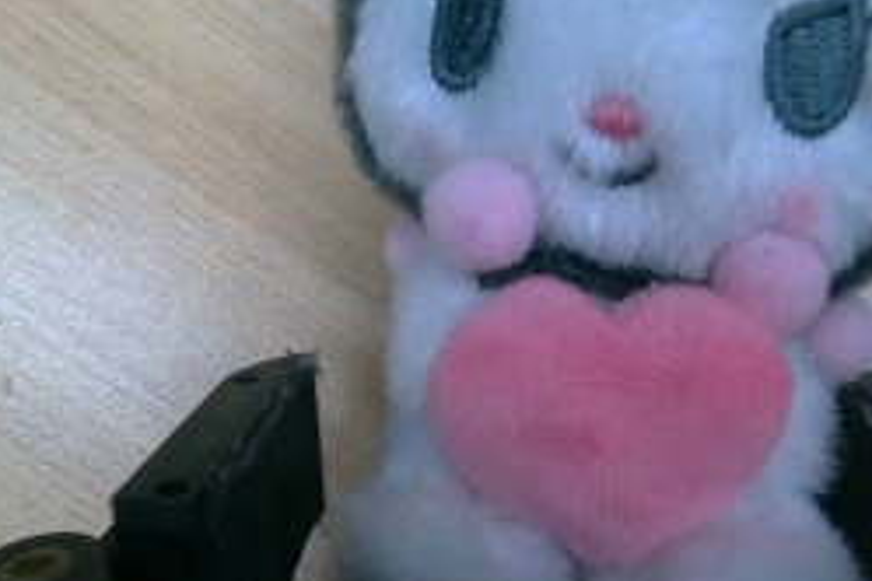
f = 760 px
Operator: How much is the width of the pink felt heart at <607, 407>? Measure in millimeters.
Robot: I'd say 27 millimeters.
Operator: Work out how far the plush toy at <670, 141> is from the pink felt heart at <607, 407>. Measure in millimeters.
Robot: About 24 millimeters, straight-line.
Operator: camera to the pink felt heart at <607, 407> distance pls
Measure in millimeters.
Robot: It's roughly 63 millimeters from the lens.
